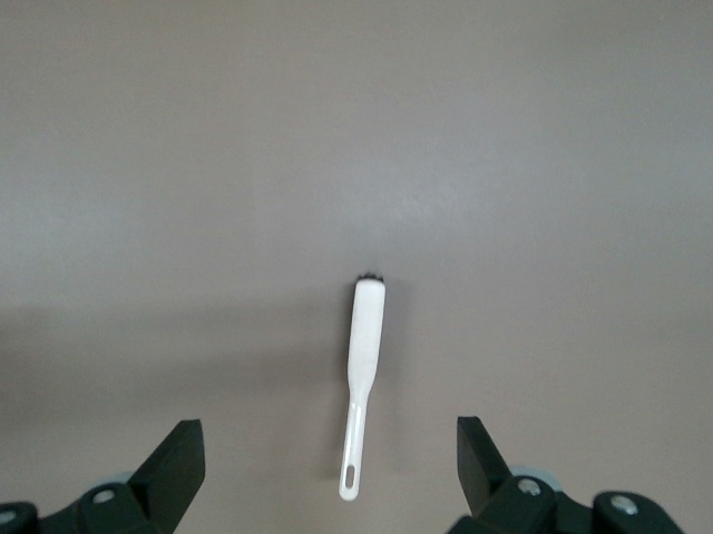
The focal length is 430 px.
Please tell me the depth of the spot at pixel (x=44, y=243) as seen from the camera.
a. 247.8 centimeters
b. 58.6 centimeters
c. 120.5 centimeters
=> b
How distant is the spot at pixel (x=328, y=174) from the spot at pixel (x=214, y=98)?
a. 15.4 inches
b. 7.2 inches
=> b
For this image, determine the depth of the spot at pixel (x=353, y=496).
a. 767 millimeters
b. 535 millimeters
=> b
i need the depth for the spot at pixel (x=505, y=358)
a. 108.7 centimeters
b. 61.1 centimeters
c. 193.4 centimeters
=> b
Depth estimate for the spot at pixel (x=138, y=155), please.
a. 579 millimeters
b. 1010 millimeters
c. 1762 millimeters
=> a
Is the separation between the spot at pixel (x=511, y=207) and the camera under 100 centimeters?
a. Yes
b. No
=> a
